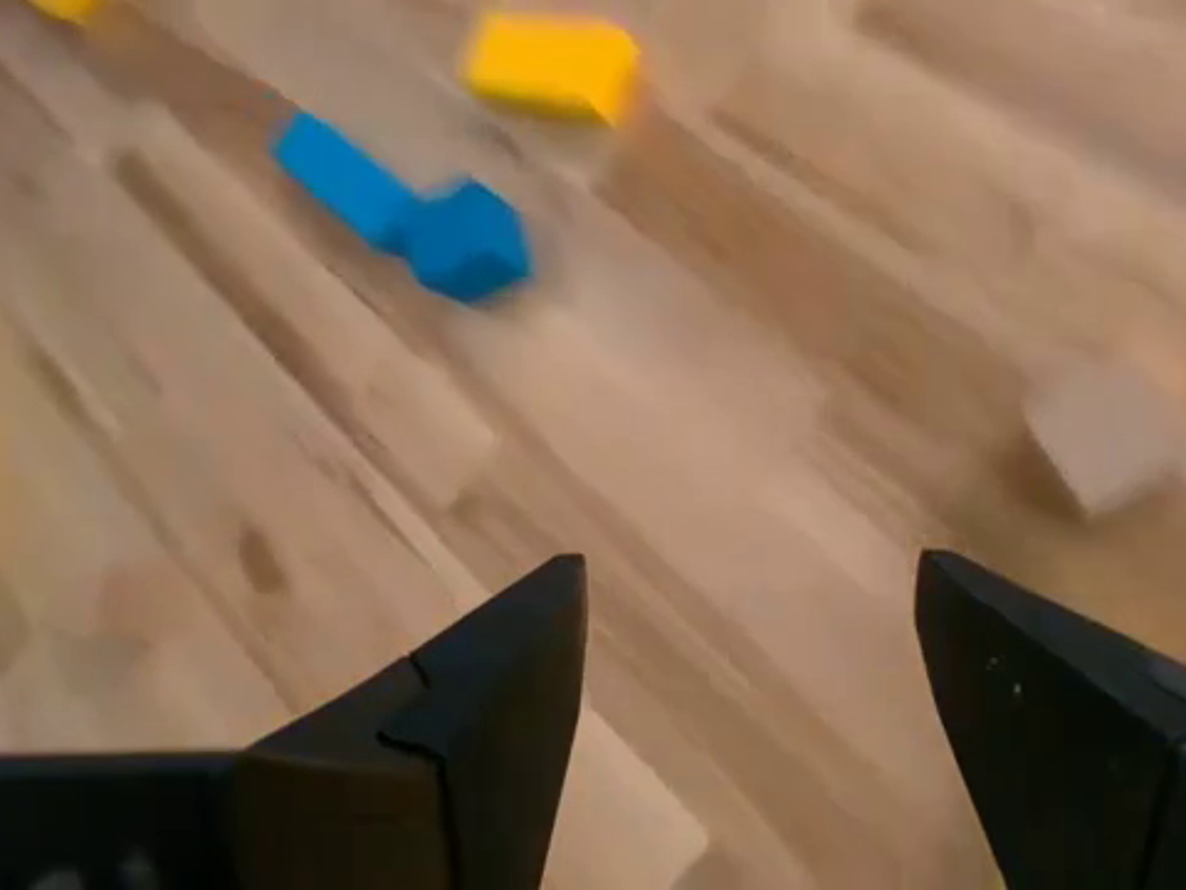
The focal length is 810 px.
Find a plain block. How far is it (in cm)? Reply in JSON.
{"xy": [1105, 443], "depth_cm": 20.7}
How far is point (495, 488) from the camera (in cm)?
28.7
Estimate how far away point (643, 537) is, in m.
0.263
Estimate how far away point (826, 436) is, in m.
0.245
